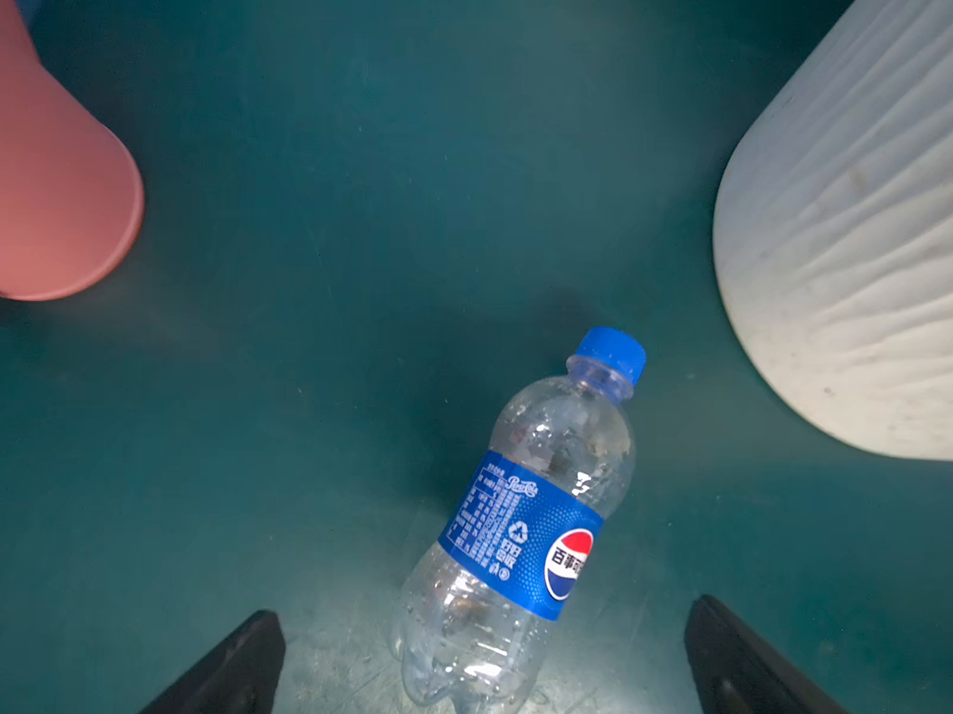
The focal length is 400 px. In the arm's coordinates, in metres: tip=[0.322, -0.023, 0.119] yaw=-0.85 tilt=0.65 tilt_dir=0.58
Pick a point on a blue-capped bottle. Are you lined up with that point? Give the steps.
Blue-capped bottle: pixel (522, 525)
Going straight down, the gripper lands at: (457, 570)
Offset right in the image: about 0.024 m
Offset up in the image: about 0.015 m
Image right, in the arm's axes = (cos(yaw), sin(yaw)) = (cos(-0.85), sin(-0.85)) = (0.660, -0.751)
Image up, in the arm's axes = (-sin(yaw), cos(yaw)) = (0.751, 0.660)
Move = offset right * image right + offset up * image up = 0.024 * (0.660, -0.751) + 0.015 * (0.751, 0.660) = (0.027, -0.008) m
New position = tip + move = (0.322, -0.023) + (0.027, -0.008) = (0.349, -0.031) m
Distance to move = sqrt(0.027^2 + (-0.008)^2) = 0.028 m
Lined up (within 0.02 m)? 0.028 >= 0.02, so no
